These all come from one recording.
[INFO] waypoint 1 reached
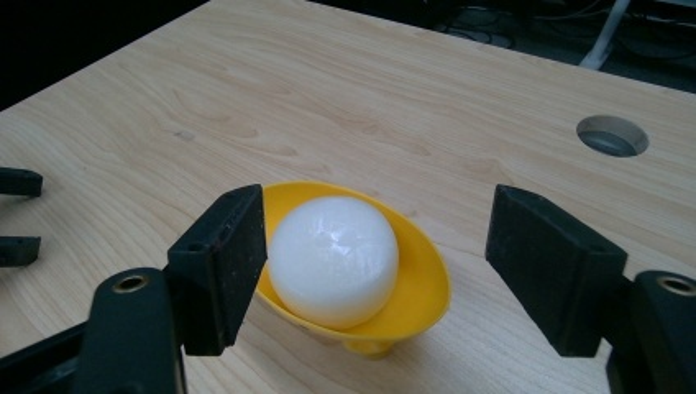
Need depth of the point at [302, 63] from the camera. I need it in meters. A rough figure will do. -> 0.40
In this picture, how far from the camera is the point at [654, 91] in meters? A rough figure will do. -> 0.31
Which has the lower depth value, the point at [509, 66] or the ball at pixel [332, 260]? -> ball at pixel [332, 260]
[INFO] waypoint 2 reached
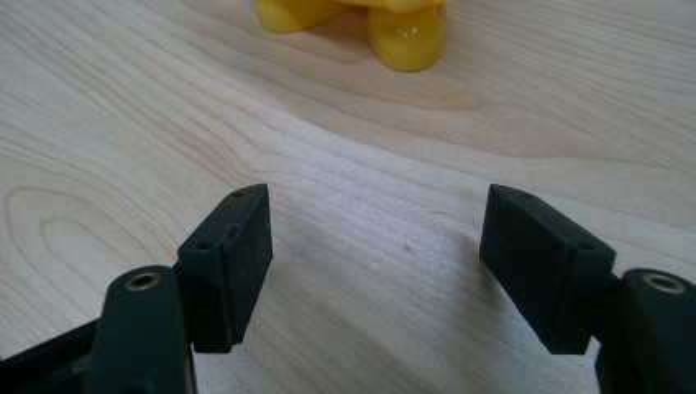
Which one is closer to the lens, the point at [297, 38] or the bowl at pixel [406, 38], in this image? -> bowl at pixel [406, 38]
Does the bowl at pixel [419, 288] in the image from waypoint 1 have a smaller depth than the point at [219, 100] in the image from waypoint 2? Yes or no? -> No
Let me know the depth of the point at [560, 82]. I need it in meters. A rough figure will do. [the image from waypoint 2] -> 0.14
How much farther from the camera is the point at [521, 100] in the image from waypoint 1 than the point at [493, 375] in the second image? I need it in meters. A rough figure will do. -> 0.23
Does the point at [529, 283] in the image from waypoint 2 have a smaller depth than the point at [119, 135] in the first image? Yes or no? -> Yes
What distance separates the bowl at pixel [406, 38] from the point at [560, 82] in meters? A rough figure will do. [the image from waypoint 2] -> 0.06
